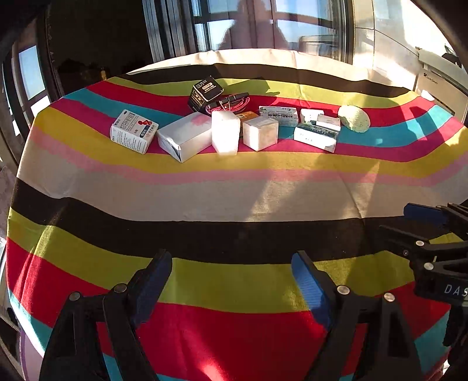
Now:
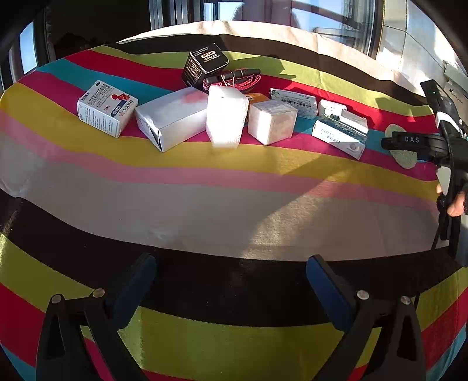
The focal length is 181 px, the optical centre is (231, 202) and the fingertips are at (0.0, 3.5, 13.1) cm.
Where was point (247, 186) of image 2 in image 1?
[245, 179]
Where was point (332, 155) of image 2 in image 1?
[310, 152]
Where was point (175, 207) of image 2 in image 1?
[196, 197]
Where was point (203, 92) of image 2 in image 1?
[207, 115]
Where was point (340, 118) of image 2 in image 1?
[316, 122]
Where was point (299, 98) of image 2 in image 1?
[282, 111]
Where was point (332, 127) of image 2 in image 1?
[308, 131]
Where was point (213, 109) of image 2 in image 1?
[216, 129]
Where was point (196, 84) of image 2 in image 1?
[200, 109]
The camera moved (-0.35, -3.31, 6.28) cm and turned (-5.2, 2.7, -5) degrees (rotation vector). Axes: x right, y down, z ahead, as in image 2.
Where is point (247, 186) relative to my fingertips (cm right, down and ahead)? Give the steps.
Match in image 1: (245, 179)
Lens distortion: small
With the camera's turn undone = (245, 179) rotated by (5.2, -2.7, 5) degrees = (239, 163)
Parallax in y = 163 − 186 = -23 px
Pixels from centre = 163 − 202 = -39 px
Depth = (focal length × move down − pixels from centre × move ahead) / parallax = (181 × (-3.31) − (-39) × 6.28) / (-23) = (-599.11 − (-244.92)) / (-23) = -354.19 / (-23) = 15.4 cm
Right of the camera = (x − centre x) × depth / focal length = (247 − 231) × 15.4 / 181 = 1.4 cm
Down from the camera = (y − centre y) × depth / focal length = (186 − 202) × 15.4 / 181 = -1.4 cm
From the fingertips = (right, down, depth) − fingertips = (1.4, -1.4, 15.4) − (0.0, 3.5, 13.1) = (1.4, -4.9, 2.3) cm
Between the fingers? no
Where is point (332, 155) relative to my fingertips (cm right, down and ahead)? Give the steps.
Match in image 1: (310, 152)
Lens distortion: too large to triangulate
Depth ≈ 18.8 cm
Right of the camera ≈ 12.1 cm
Down from the camera ≈ -5.6 cm
From the fingertips = (right, down, depth) − fingertips = (12.1, -5.6, 18.8) − (0.0, 3.5, 13.1) = (12.1, -9.1, 5.7) cm
Between the fingers? no
